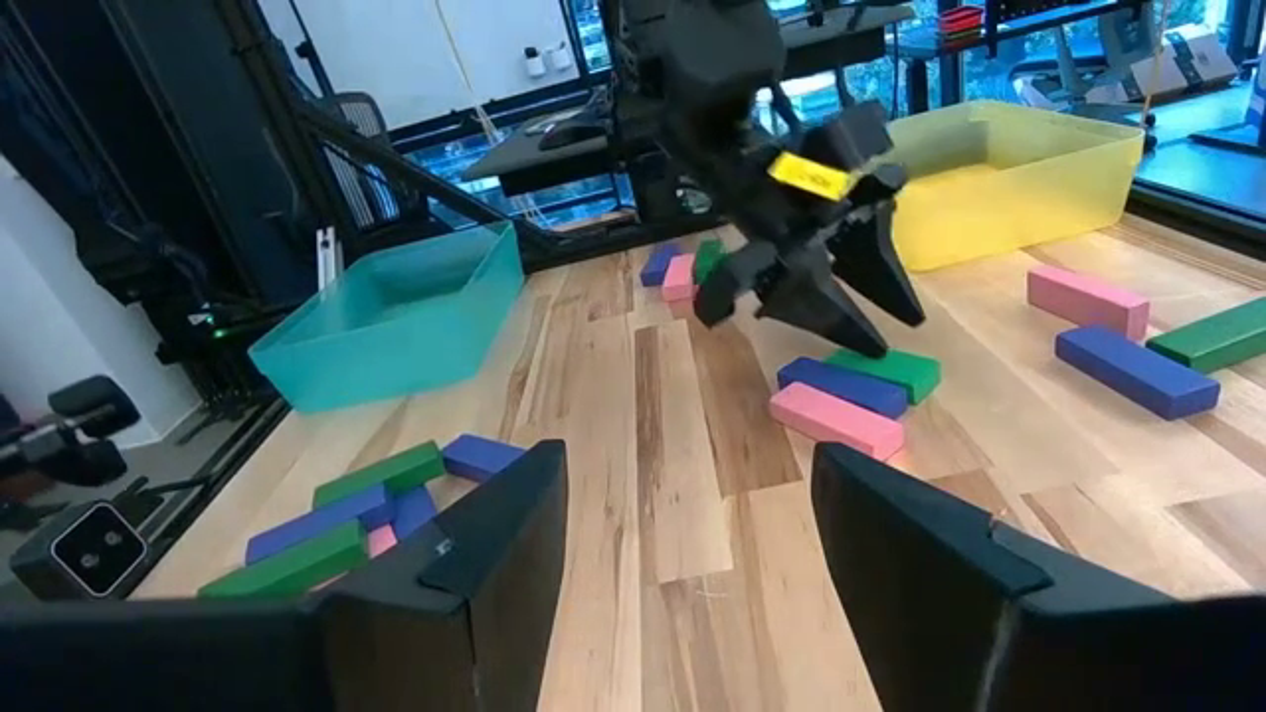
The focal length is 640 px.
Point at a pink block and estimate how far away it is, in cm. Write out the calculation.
Location: (1083, 299)
Edge pixels: (1028, 284), (1146, 318)
Span in the image = √((1146 − 1028)² + (318 − 284)²) = 123 px
Actual span ≈ 7.2 cm
Distance = focal length × actual span ÷ span in the image = 640 × 7.2 ÷ 123 = 37.5 cm
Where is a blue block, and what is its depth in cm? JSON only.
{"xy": [1172, 388], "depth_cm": 30.2}
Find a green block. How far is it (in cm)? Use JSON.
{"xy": [1219, 339], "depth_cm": 32.4}
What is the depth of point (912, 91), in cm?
261.5
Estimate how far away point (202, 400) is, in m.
3.460
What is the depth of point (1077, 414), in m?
0.324
